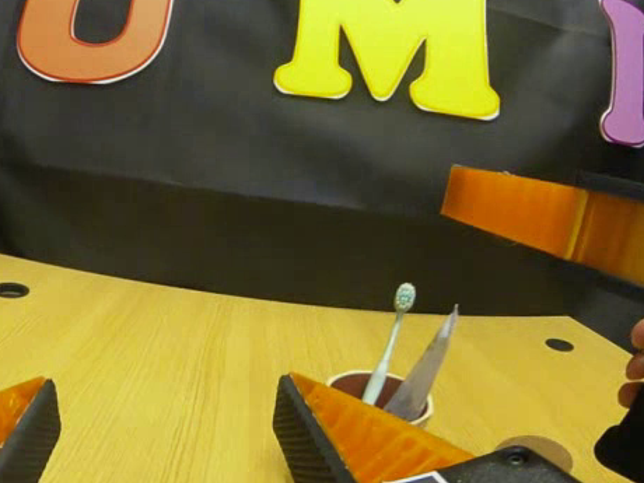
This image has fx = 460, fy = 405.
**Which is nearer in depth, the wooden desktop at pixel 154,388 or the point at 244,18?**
the wooden desktop at pixel 154,388

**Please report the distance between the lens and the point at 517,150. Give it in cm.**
That's 64.1 centimetres.

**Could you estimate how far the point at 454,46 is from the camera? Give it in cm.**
Around 60.3 centimetres.

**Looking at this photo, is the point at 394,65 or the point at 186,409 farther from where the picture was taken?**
The point at 394,65 is the more distant one.

